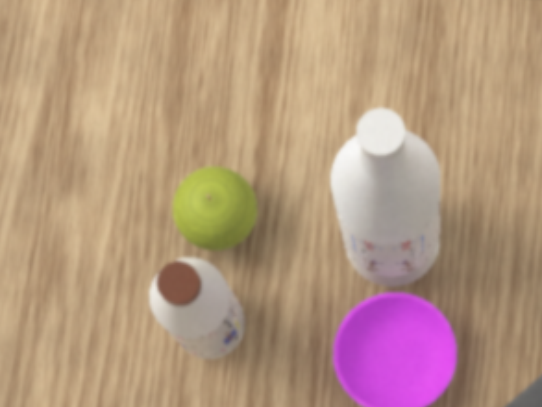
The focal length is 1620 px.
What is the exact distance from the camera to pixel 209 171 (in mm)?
1274

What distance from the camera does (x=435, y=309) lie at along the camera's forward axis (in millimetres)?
1259

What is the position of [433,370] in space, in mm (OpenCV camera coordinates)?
(127, 131, 1263)

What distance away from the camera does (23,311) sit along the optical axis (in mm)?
1315

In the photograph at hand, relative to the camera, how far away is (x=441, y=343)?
1.263 meters

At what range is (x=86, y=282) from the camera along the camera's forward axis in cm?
131.6

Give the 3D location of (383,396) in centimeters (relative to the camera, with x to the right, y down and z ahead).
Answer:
(8.8, 15.1, 126.1)

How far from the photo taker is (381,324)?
1279mm

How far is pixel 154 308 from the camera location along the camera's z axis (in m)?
1.179

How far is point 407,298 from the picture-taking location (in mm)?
1264

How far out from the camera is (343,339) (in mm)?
1265

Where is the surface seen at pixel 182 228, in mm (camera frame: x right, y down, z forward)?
(-69, 20, 1273)
